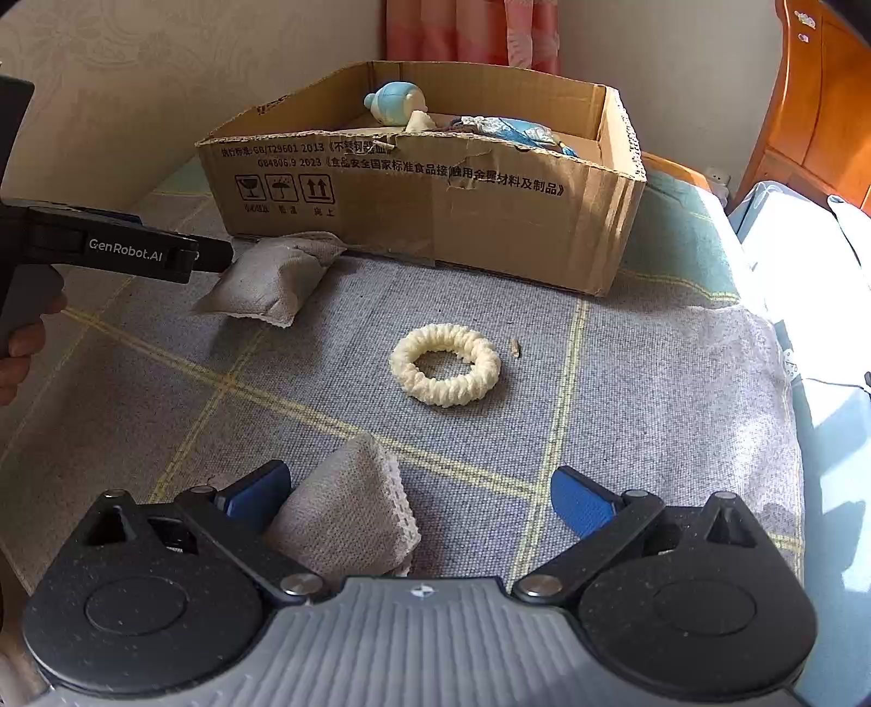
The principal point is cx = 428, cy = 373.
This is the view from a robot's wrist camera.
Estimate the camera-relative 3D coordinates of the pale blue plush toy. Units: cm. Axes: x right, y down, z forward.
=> [-2.3, -23.4, 29.2]
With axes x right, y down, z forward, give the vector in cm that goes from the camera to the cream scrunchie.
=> [2.1, -1.2, 17.9]
